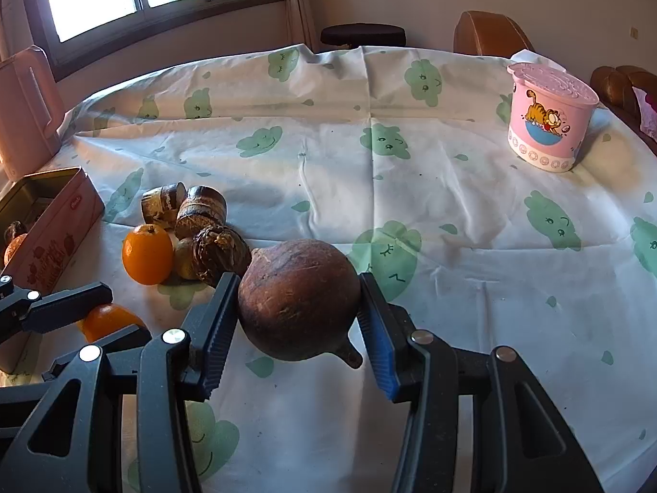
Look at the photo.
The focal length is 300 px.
How far from the round brown rough-skinned fruit @ (298, 289) is the dark wrinkled fruit @ (221, 250) (cm)? Just the number.
Answer: 7.6
Width of the round brown rough-skinned fruit @ (298, 289) please. Use cm. Just the number.
Answer: 4.1
How far does the camera sit from the round brown rough-skinned fruit @ (298, 289) (cm)? Just the number.
Answer: 9.0
